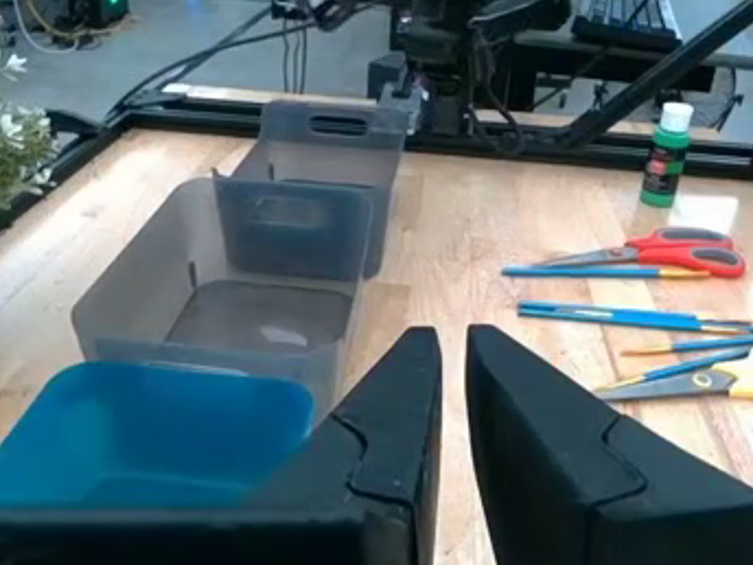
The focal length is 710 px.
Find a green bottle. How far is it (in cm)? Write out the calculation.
Location: (670, 139)
Opposite edges: (655, 204), (682, 104)
Apparent size = √((682 - 655)² + (204 - 104)²) = 104 px
Real size ≈ 9.8 cm
Distance = focal length · real size / apparent size = 710 · 9.8 / 104 = 66.9 cm
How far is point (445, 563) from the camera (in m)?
0.329
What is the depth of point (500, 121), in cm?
83.3
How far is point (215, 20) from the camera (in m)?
4.310
